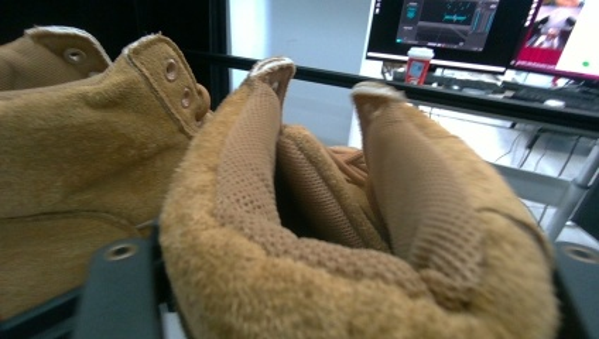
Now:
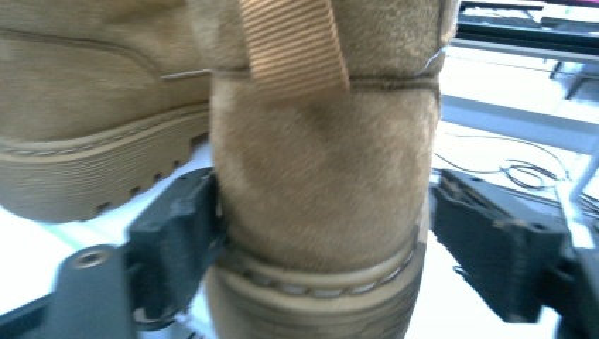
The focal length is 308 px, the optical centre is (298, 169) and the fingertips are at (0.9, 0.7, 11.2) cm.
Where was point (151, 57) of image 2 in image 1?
[124, 212]
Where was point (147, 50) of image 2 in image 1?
[120, 206]
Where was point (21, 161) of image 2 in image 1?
out of view
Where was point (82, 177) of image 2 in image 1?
out of view
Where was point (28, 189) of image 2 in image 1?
out of view
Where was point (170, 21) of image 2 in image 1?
[150, 168]
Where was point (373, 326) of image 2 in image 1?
out of view
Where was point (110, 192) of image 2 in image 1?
out of view
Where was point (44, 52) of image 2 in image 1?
out of view
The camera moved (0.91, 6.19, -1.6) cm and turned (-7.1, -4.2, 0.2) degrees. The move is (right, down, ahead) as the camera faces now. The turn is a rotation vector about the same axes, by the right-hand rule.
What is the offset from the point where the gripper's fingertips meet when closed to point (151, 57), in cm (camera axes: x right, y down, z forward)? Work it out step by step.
Same point in image 1: (124, 212)
Lens distortion: small
With the camera's turn undone = (124, 212) rotated by (7.1, 4.2, -0.2) degrees = (154, 173)
Shift in y = 173 - 57 = 116 px
Pixels from centre = 173 - 169 = 4 px
Depth = (focal length * move down - pixels from centre * move ahead) / shift = (308 * 6.19 - 4 * (-1.6)) / 116 = (1906.52 - (-6.4)) / 116 = 1912.92 / 116 = 16.5 cm
Right of the camera = (x - centre x) * depth / focal length = (151 - 298) * 16.5 / 308 = -7.9 cm
Down from the camera = (y - centre y) * depth / focal length = (57 - 169) * 16.5 / 308 = -6.0 cm
From the fingertips = (right, down, depth) - fingertips = (-7.9, -6.0, 16.5) - (0.9, 0.7, 11.2) = (-8.8, -6.7, 5.3) cm
Between the fingers? no
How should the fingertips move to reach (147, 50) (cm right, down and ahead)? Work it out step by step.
Same point in image 1: (120, 206)
Lens distortion: small
With the camera's turn undone = (120, 206) rotated by (7.1, 4.2, -0.2) degrees = (150, 168)
Shift in y = 168 - 50 = 118 px
Pixels from centre = 168 - 169 = -1 px
Depth = (focal length * move down - pixels from centre * move ahead) / shift = (308 * 6.19 - (-1) * (-1.6)) / 118 = (1906.52 - 1.6) / 118 = 1904.92 / 118 = 16.1 cm
Right of the camera = (x - centre x) * depth / focal length = (147 - 298) * 16.1 / 308 = -7.9 cm
Down from the camera = (y - centre y) * depth / focal length = (50 - 169) * 16.1 / 308 = -6.2 cm
From the fingertips = (right, down, depth) - fingertips = (-7.9, -6.2, 16.1) - (0.9, 0.7, 11.2) = (-8.8, -6.9, 4.9) cm
Between the fingers? no
